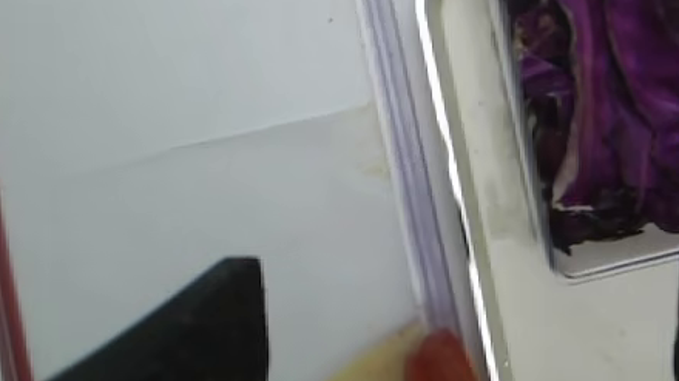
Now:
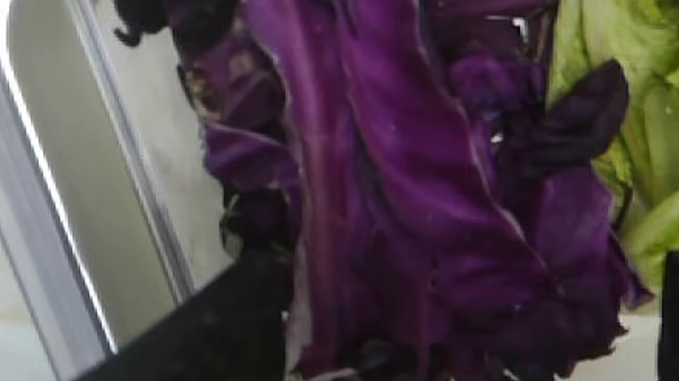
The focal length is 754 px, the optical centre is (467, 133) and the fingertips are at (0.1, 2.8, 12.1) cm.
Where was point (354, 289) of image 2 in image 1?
[602, 152]
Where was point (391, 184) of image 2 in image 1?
[632, 88]
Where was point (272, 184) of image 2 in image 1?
[550, 93]
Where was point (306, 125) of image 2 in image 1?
[584, 53]
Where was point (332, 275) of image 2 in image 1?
[592, 140]
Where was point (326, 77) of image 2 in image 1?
[595, 29]
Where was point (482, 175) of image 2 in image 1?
out of view
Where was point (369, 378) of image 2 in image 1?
[600, 216]
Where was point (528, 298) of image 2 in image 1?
out of view
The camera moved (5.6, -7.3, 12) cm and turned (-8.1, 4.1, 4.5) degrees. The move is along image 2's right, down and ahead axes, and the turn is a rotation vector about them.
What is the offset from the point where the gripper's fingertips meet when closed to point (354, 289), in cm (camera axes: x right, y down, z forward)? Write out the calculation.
Same point in image 1: (602, 152)
Lens distortion: small
Without the rotation = (602, 152) rotated by (8.1, -4.1, -4.5) degrees = (545, 37)
Disparity in y = 37 - 289 = -252 px
Pixels from centre = 37 - 133 = -96 px
Depth = (focal length * move down - pixels from centre * move ahead) / disparity = (754 * (-7.3) - (-96) * 12) / (-252) = (-5504.2 - (-1152)) / (-252) = -4352.2 / (-252) = 17.3 cm
Right of the camera = (x - centre x) * depth / focal length = (354 - 467) * 17.3 / 754 = -2.6 cm
Down from the camera = (y - centre y) * depth / focal length = (289 - 133) * 17.3 / 754 = 3.6 cm
Offset = (right, down, depth) - fingertips = (-2.6, 3.6, 17.3) - (0.1, 2.8, 12.1) = (-2.7, 0.8, 5.2) cm
Between the fingers? no
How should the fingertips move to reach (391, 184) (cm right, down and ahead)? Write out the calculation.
Same point in image 1: (632, 88)
Lens distortion: small
Without the rotation = (632, 88) rotated by (8.1, -4.1, -4.5) degrees = (571, -30)
Disparity in y = -30 - 184 = -214 px
Pixels from centre = -30 - 133 = -163 px
Depth = (focal length * move down - pixels from centre * move ahead) / disparity = (754 * (-7.3) - (-163) * 12) / (-214) = (-5504.2 - (-1956)) / (-214) = -3548.2 / (-214) = 16.6 cm
Right of the camera = (x - centre x) * depth / focal length = (391 - 467) * 16.6 / 754 = -1.7 cm
Down from the camera = (y - centre y) * depth / focal length = (184 - 133) * 16.6 / 754 = 1.1 cm
Offset = (right, down, depth) - fingertips = (-1.7, 1.1, 16.6) - (0.1, 2.8, 12.1) = (-1.8, -1.7, 4.5) cm
Between the fingers? no
